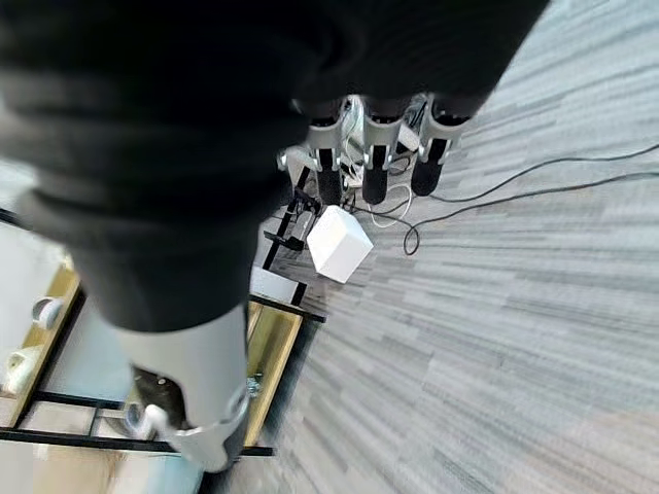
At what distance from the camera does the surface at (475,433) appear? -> 68.5 cm.
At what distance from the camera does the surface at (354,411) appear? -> 100.4 cm.
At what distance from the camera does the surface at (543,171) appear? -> 79.3 cm.
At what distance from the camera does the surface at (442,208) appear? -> 103.7 cm.
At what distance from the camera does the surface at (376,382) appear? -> 97.7 cm.
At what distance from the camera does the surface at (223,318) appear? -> 7.0 cm.
